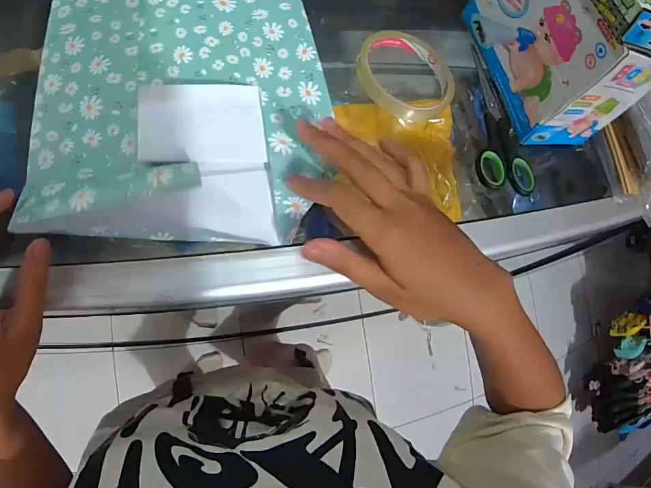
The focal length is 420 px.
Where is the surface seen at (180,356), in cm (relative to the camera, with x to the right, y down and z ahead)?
(-42.3, 35.2, 119.7)

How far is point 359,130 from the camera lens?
1.672ft

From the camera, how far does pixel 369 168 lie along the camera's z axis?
0.25 metres

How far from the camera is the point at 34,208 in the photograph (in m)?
0.20

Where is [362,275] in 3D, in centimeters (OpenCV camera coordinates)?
(2.2, 1.9, 24.5)

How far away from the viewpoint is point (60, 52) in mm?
255

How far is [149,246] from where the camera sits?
0.34 meters

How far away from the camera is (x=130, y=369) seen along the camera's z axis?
1139mm

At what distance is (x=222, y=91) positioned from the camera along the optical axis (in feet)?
0.91

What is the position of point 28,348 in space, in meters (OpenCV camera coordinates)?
(-0.164, 0.067, 0.193)

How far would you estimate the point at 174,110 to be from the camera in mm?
260

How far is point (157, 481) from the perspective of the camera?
0.21m
